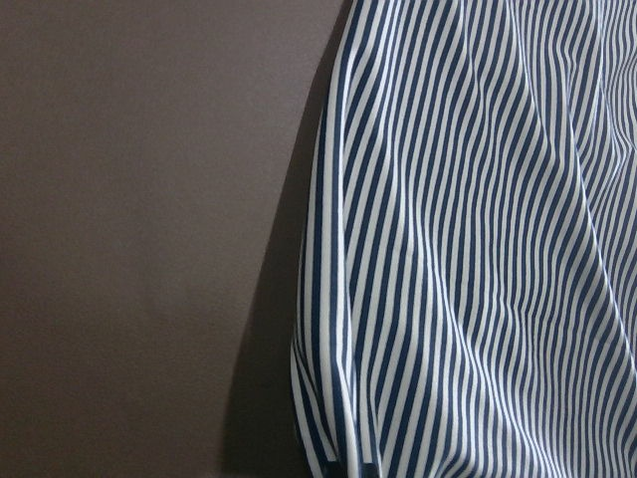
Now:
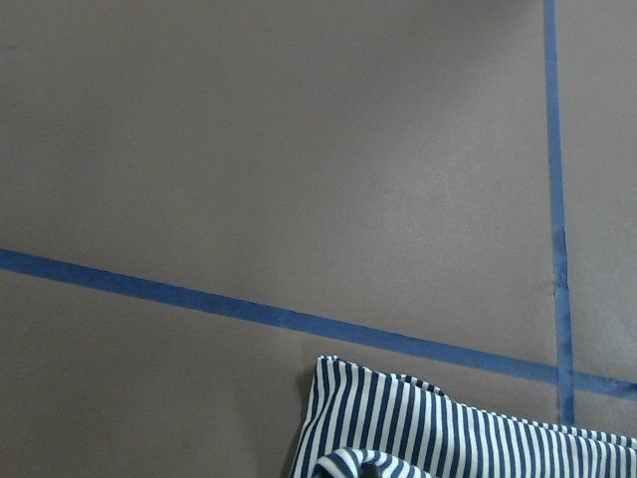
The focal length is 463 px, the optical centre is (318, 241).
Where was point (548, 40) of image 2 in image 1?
out of view
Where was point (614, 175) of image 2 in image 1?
out of view
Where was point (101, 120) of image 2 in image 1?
out of view
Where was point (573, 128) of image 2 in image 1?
out of view
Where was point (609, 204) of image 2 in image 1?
out of view
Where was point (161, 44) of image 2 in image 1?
out of view
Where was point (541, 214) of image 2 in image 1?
out of view
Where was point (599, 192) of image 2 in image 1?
out of view
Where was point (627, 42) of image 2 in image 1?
out of view
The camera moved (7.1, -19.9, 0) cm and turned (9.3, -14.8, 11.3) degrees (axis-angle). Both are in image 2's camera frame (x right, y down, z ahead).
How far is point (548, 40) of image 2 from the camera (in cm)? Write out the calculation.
Same point in image 1: out of view, so can't triangulate
Depth ~ 35.8 cm
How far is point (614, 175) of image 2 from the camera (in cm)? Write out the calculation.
Same point in image 1: out of view, so can't triangulate
Depth ~ 32.5 cm
